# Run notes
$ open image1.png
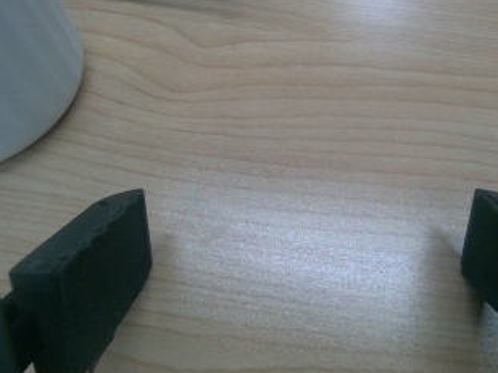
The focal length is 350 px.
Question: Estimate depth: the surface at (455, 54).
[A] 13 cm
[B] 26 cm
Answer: [A]

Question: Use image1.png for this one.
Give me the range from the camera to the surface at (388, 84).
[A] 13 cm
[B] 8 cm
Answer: [A]

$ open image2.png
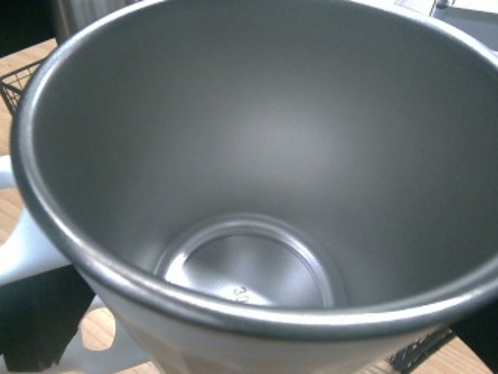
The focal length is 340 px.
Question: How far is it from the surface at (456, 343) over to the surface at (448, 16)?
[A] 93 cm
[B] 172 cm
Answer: [B]

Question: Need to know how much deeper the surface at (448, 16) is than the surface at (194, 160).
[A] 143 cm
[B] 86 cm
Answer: [A]

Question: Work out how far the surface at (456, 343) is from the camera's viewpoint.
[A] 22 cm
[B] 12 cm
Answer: [A]

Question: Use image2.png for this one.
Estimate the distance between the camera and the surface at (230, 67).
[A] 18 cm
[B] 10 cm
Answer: [B]

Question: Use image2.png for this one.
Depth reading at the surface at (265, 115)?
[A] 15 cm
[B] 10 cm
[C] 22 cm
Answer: [B]

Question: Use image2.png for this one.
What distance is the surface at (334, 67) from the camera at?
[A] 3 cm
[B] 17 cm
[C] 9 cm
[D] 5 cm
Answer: [C]

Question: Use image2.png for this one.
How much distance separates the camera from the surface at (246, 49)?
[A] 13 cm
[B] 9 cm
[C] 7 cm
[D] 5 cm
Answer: [B]

